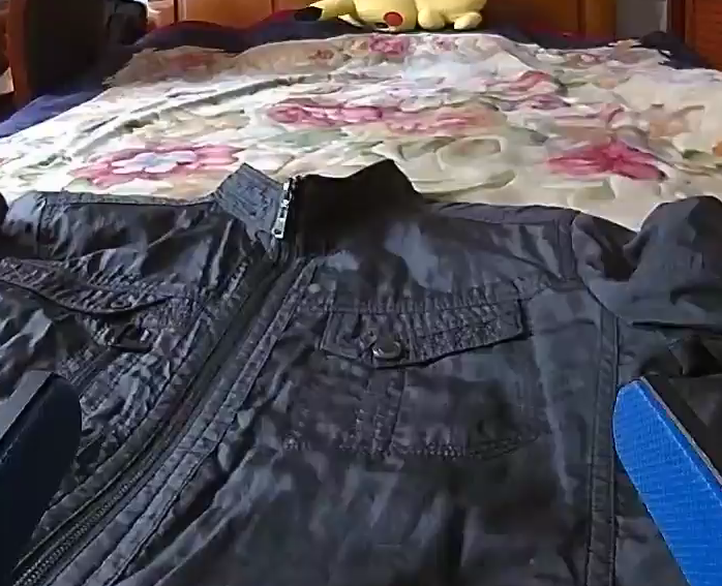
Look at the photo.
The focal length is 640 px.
Question: Farther one, the spot at pixel 205,463 or the spot at pixel 649,580?
Answer: The spot at pixel 205,463

Question: Please report the distance between the lens and the spot at pixel 423,415.
Answer: 11.0 inches

Question: Give the depth of the spot at pixel 531,391 relative to the camera.
Answer: 11.4 inches

Question: How far does the camera sit from the spot at pixel 245,363?
Answer: 13.0 inches

Question: Give me the depth of the spot at pixel 281,404.
Answer: 11.6 inches

Question: How far is the spot at pixel 286,290 from me, looking through this camera?
Answer: 15.9 inches

Question: Any idea how far the spot at pixel 649,580 is from the spot at pixel 286,290?
Answer: 11.1 inches

